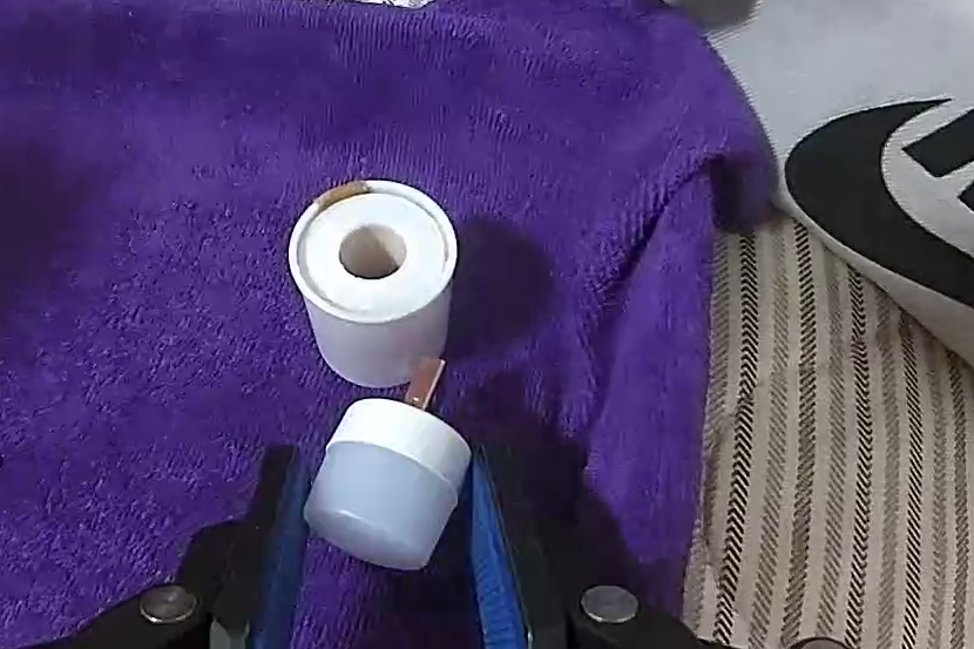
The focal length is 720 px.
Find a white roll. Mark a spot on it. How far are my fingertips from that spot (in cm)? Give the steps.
Where the fingertips would meet: at (395, 482), depth ≈ 12.9 cm
White roll: at (376, 251), depth ≈ 13.2 cm
Forward = object depth − fingertip depth = 13.2 − 12.9 = 0.3 cm
Right of the fingertips ≈ -0.4 cm
Down from the fingertips ≈ -4.2 cm
Straight-line distance = √(forward² + right² + down²) = √(0.3² + (-0.4)² + (-4.2)²) = 4.2 cm
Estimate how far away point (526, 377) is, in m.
0.144
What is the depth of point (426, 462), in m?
0.109
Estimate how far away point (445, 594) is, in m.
0.124
